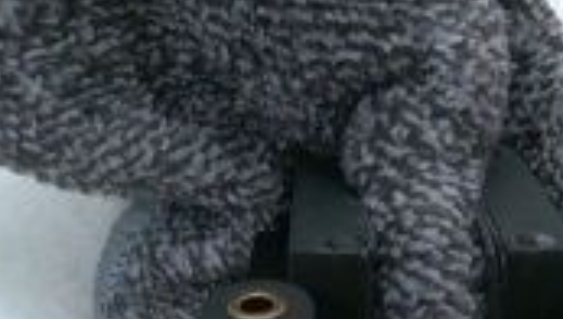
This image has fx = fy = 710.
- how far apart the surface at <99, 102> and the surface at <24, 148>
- 1.0cm
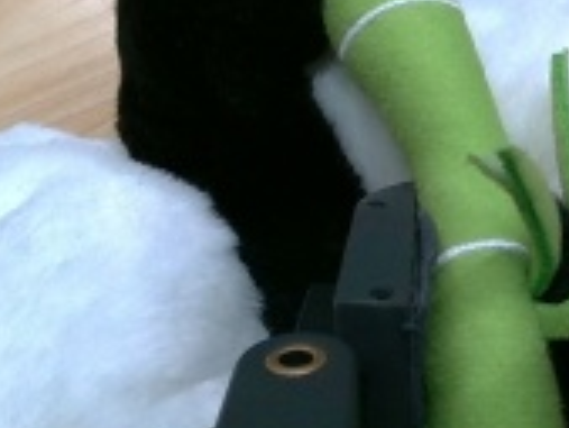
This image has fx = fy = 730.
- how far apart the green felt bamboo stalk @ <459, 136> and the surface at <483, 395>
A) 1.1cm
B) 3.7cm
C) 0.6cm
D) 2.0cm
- B
